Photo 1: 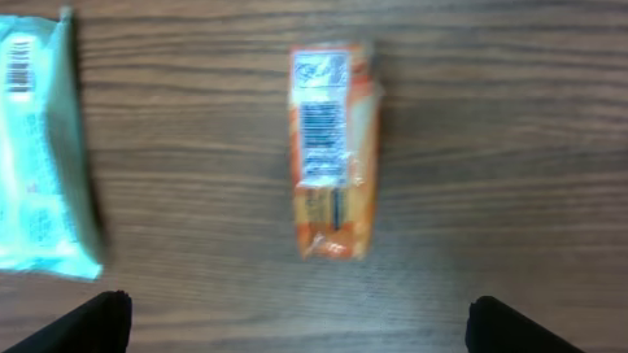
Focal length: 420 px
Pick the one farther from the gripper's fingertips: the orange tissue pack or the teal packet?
The teal packet.

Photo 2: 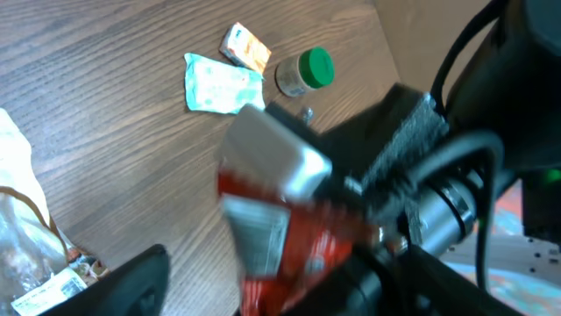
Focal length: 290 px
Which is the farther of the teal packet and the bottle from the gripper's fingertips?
The bottle.

